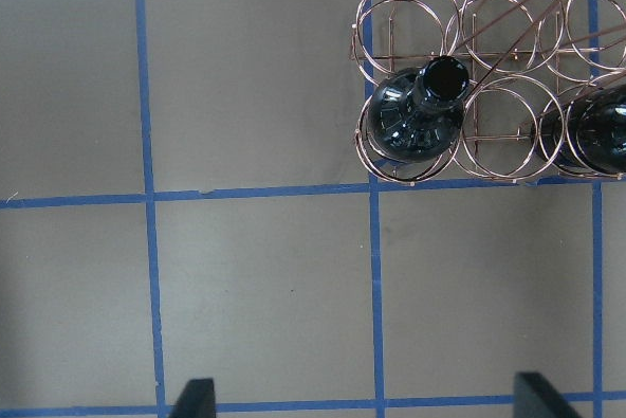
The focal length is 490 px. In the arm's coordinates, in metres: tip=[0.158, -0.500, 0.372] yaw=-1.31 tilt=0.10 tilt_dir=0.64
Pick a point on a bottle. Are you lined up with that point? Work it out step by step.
Bottle: pixel (399, 107)
Spot straight below the gripper: (350, 258)
Offset right in the image ≈ 0.035 m
Offset up in the image ≈ 0.126 m
Image right, in the arm's axes = (cos(yaw), sin(yaw)) = (cos(-1.31), sin(-1.31)) = (0.258, -0.966)
Image up, in the arm's axes = (-sin(yaw), cos(yaw)) = (0.966, 0.258)
Move = offset right * image right + offset up * image up = 0.035 * (0.258, -0.966) + 0.126 * (0.966, 0.258) = (0.131, -0.001) m
Target = tip + move = (0.158, -0.500) + (0.131, -0.001) = (0.289, -0.501) m
Length of the move = sqrt(0.131^2 + (-0.001)^2) = 0.131 m
Lined up (within 0.02 m)? 0.131 >= 0.02, so no
